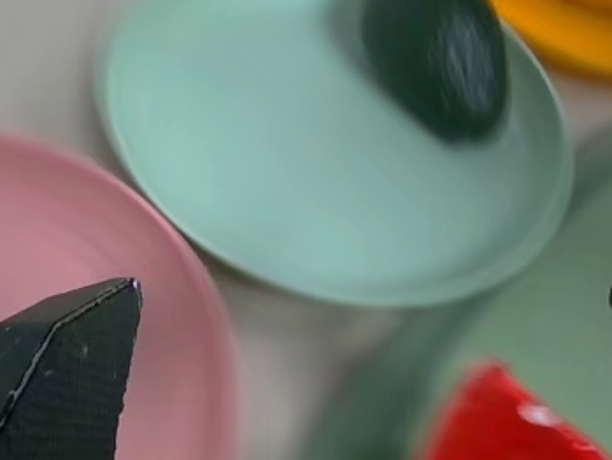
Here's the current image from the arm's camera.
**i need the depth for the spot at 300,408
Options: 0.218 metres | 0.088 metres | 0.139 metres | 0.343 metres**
0.218 metres

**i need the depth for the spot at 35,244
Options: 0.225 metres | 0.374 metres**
0.225 metres

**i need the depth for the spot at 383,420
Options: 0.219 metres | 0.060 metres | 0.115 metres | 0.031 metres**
0.219 metres

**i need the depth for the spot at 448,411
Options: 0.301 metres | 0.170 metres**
0.170 metres

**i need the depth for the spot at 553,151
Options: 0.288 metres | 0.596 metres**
0.288 metres

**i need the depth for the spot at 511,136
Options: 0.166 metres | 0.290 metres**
0.290 metres

